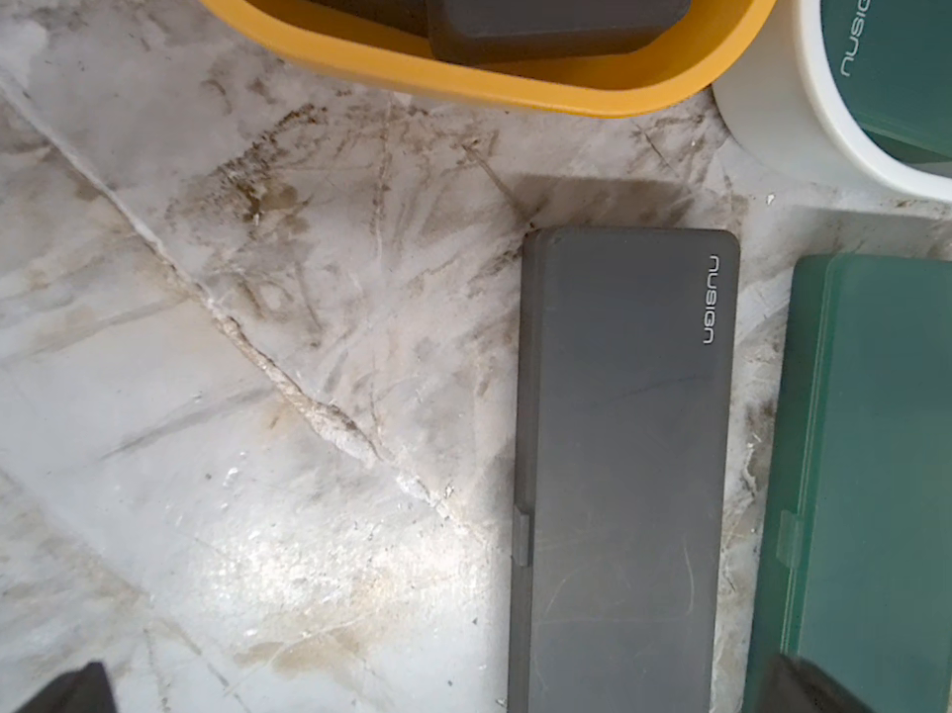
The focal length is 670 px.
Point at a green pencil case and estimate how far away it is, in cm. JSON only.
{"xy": [875, 508], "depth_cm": 23.7}
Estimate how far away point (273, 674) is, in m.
0.232
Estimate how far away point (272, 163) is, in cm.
21.4
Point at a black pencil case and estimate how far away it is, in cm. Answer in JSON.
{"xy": [618, 528], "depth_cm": 22.0}
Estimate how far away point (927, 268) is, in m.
0.232
